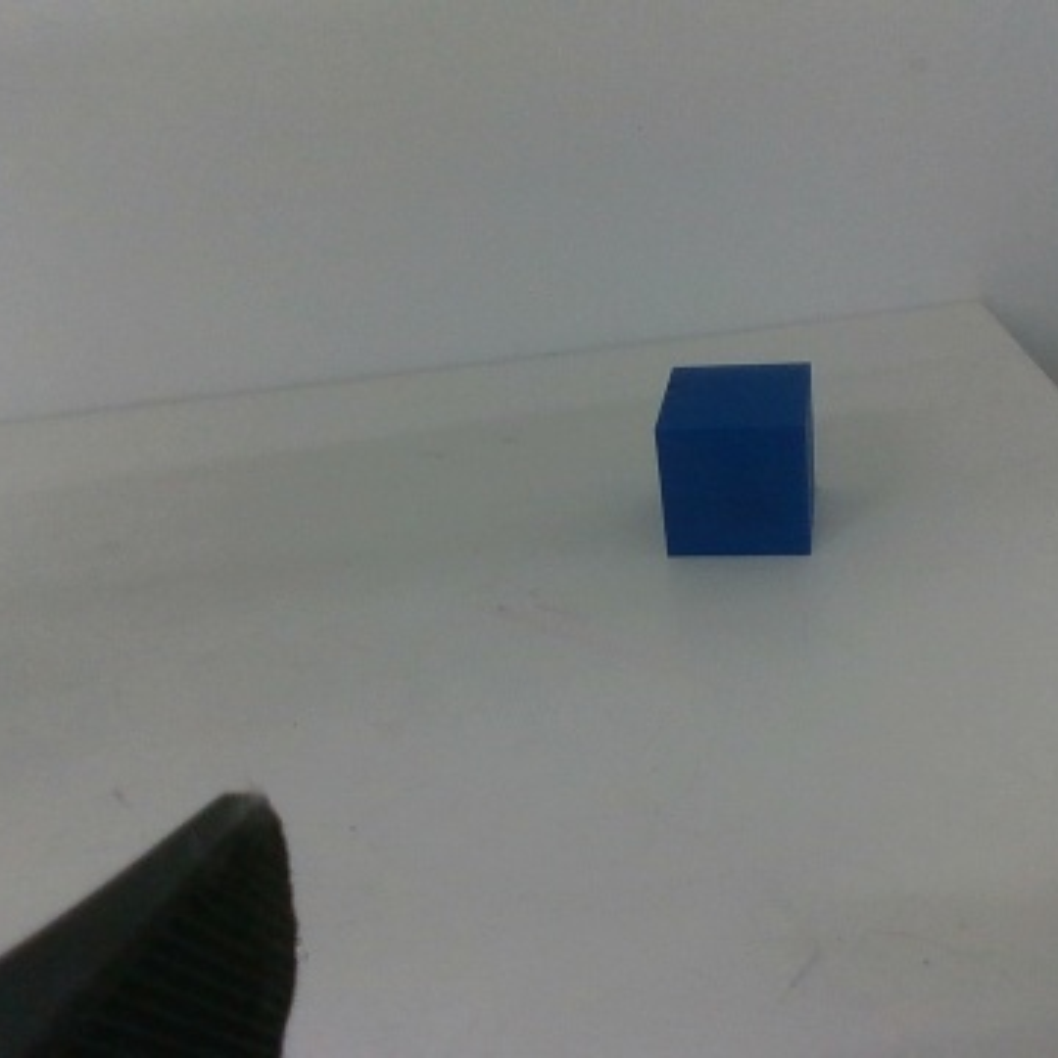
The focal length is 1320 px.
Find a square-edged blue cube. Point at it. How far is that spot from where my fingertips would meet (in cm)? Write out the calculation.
Where the fingertips would meet: pixel (685, 894), depth: about 11.9 cm
Square-edged blue cube: pixel (736, 409), depth: about 43.6 cm
Forward = object depth - fingertip depth = 43.6 - 11.9 = 31.7 cm
Right of the fingertips: about 3.6 cm
Down from the fingertips: about -7.3 cm
Straight-line distance = sqrt(forward^2 + right^2 + down^2) = sqrt(31.7^2 + 3.6^2 + (-7.3)^2) = 32.7 cm
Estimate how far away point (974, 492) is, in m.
0.47
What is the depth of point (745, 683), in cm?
39.1
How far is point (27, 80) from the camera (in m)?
0.56
